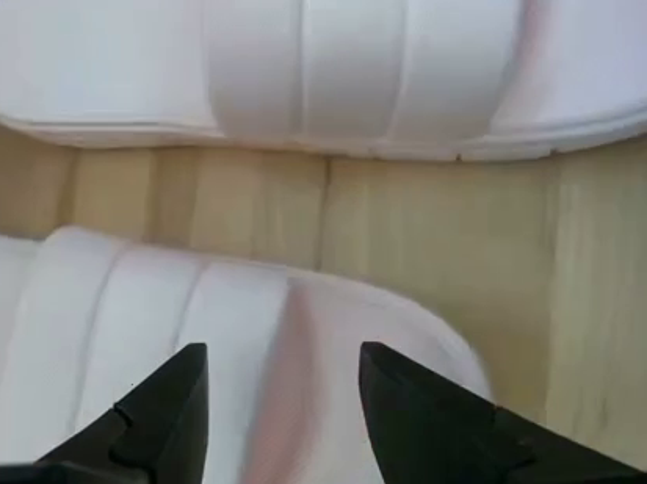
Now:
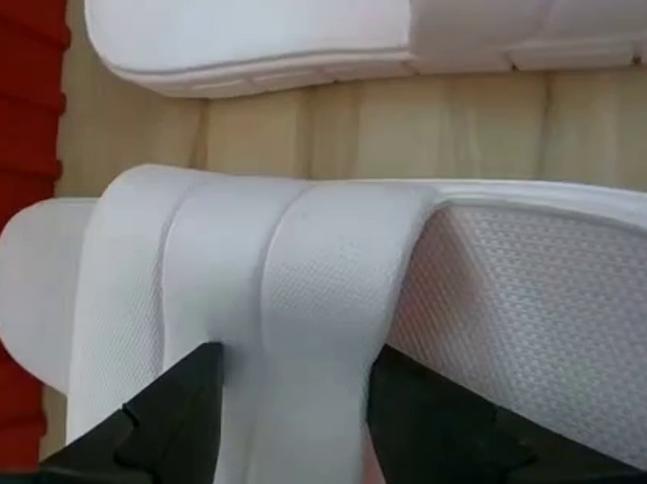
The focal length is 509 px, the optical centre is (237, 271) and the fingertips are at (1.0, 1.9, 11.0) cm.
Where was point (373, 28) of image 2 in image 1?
[197, 112]
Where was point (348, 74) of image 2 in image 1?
[187, 141]
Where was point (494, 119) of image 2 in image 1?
[292, 190]
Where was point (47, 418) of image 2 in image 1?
out of view
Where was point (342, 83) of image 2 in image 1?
[185, 147]
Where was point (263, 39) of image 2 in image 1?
[117, 108]
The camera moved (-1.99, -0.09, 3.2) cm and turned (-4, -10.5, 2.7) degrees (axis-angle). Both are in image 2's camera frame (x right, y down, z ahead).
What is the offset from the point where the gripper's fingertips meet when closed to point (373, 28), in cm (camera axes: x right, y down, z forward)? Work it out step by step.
Match in image 1: (197, 112)
Lens distortion: small
Corrected for the turn = (197, 112) rotated by (4, 10.5, -2.7) degrees = (282, 72)
Disparity in x = 282 - 373 = -91 px
Pixels from centre = 282 - 237 = 45 px
Depth = (focal length * move right - pixels from centre * move ahead) / disparity = (509 * (-1.99) - 45 * 3.2) / (-91) = (-1012.91 - 144) / (-91) = -1156.91 / (-91) = 12.7 cm
Right of the camera = (x - centre x) * depth / focal length = (373 - 237) * 12.7 / 509 = 3.4 cm
Down from the camera = (y - centre y) * depth / focal length = (28 - 271) * 12.7 / 509 = -6.1 cm
From the fingertips = (right, down, depth) - fingertips = (3.4, -6.1, 12.7) - (1.0, 1.9, 11.0) = (2.4, -8.0, 1.7) cm
Between the fingers? no
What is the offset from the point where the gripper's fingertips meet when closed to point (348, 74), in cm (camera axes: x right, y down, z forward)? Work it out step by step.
Match in image 1: (187, 141)
Lens distortion: small
Corrected for the turn = (187, 141) rotated by (4, 10.5, -2.7) degrees = (273, 103)
Disparity in x = 273 - 348 = -75 px
Pixels from centre = 273 - 237 = 36 px
Depth = (focal length * move right - pixels from centre * move ahead) / disparity = (509 * (-1.99) - 36 * 3.2) / (-75) = (-1012.91 - 115.2) / (-75) = -1128.11 / (-75) = 15.0 cm
Right of the camera = (x - centre x) * depth / focal length = (348 - 237) * 15.0 / 509 = 3.3 cm
Down from the camera = (y - centre y) * depth / focal length = (74 - 271) * 15.0 / 509 = -5.8 cm
From the fingertips = (right, down, depth) - fingertips = (3.3, -5.8, 15.0) - (1.0, 1.9, 11.0) = (2.3, -7.7, 4.0) cm
Between the fingers? no
